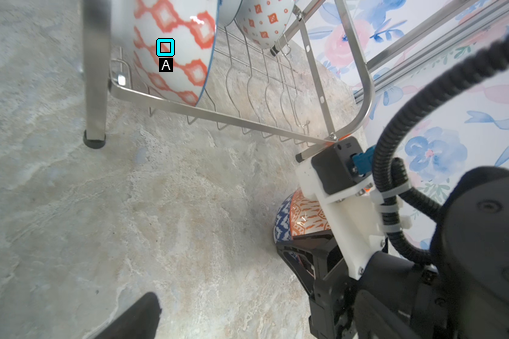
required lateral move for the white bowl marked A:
Left.
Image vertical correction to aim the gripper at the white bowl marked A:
Up.
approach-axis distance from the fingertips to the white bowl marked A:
3.4 in.
